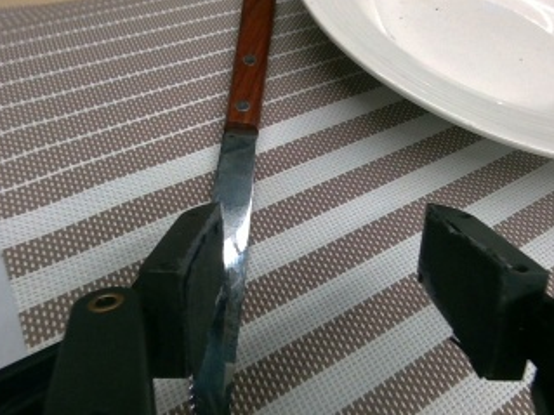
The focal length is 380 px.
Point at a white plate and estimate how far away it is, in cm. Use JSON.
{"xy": [534, 68], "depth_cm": 17.9}
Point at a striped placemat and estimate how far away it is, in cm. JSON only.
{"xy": [96, 72], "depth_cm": 16.1}
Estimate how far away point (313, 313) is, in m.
0.119
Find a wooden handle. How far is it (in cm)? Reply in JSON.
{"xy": [247, 73], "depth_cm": 15.9}
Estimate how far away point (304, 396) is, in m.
0.107
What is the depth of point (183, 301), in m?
0.066
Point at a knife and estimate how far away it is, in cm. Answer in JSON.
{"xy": [212, 386], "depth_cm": 10.0}
